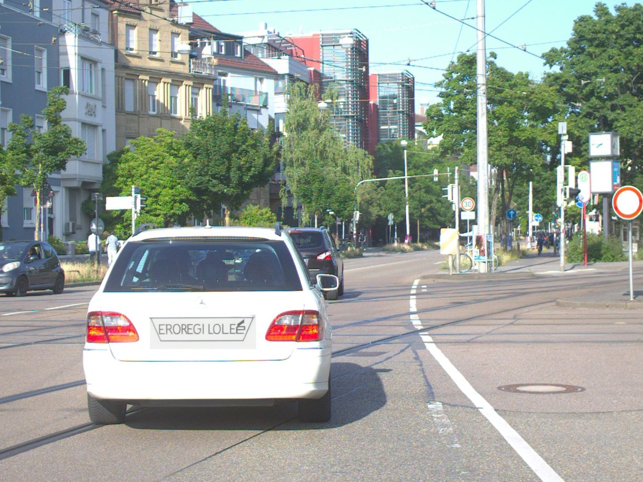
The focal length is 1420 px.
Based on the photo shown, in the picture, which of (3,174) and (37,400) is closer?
(37,400)

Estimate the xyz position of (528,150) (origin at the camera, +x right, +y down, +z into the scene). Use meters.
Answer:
(9.98, -4.37, 68.69)

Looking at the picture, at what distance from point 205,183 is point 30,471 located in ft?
189

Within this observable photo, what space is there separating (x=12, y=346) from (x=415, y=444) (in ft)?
33.3

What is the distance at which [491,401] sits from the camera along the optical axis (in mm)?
12105

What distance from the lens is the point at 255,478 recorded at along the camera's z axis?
8395 mm

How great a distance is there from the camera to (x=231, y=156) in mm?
64639

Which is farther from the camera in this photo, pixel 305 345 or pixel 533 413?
pixel 533 413

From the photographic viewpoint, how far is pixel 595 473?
8656mm

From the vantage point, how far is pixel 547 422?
1088 cm

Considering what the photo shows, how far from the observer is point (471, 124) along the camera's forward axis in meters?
70.2

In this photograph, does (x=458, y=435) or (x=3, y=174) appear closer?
(x=458, y=435)

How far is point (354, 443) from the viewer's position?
9.60 m

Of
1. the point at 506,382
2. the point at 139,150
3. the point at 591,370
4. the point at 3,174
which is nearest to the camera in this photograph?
the point at 506,382

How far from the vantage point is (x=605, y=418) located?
1115 cm

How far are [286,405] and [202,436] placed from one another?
1167mm

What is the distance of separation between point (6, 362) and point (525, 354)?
19.2 feet

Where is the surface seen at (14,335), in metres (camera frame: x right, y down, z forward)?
(-4.46, 1.36, 20.50)

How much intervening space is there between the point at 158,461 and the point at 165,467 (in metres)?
0.29

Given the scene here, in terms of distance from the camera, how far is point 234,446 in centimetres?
963

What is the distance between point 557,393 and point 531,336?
22.2ft

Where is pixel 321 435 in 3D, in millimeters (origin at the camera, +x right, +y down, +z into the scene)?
(2, 1377, 10122)

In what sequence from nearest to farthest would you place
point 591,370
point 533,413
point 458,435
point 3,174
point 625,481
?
1. point 625,481
2. point 458,435
3. point 533,413
4. point 591,370
5. point 3,174
